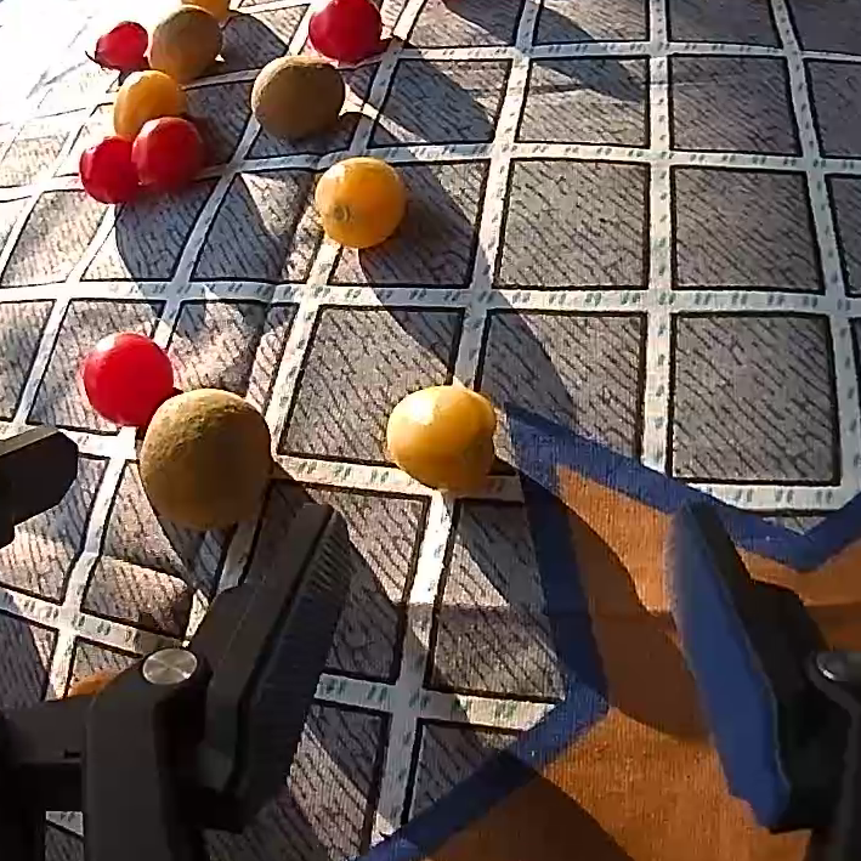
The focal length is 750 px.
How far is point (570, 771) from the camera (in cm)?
11.0
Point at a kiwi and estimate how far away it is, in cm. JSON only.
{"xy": [205, 459], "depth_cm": 12.7}
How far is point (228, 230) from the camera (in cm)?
18.3
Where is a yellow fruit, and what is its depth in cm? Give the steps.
Pixel: (442, 437)
Edges: (384, 436), (493, 443)
Apparent span = √((493 − 384)² + (443 − 436)²) = 109 px
Physical span ≈ 2.0 cm
Depth = focal length × physical span ÷ apparent span = 750 × 2.0 ÷ 109 = 13.8 cm
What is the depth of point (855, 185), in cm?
16.7
